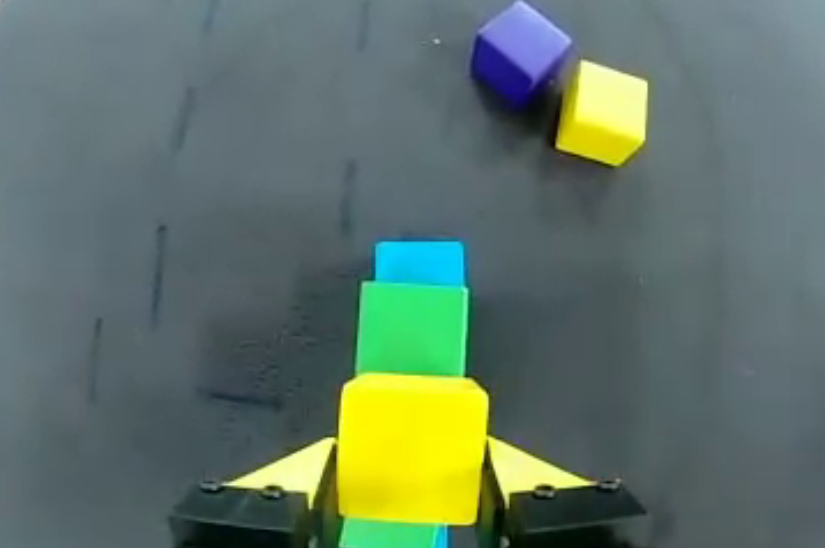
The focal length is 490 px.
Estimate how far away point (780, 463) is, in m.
0.18
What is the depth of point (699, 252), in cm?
19.5
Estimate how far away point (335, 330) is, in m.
0.19
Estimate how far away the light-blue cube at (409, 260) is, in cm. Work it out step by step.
True size ≈ 3.0 cm
Edges: (377, 259), (464, 264)
Size in pixels = √((464 − 377)² + (264 − 259)²) = 87 px
Distance from the camera = focal length × true size / size in pixels = 490 × 3.0 / 87 = 16.9 cm
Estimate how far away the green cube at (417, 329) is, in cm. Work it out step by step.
True size ≈ 3.0 cm
Edges: (357, 326), (465, 332)
Size in pixels = √((465 − 357)² + (332 − 326)²) = 108 px
Distance from the camera = focal length × true size / size in pixels = 490 × 3.0 / 108 = 13.6 cm
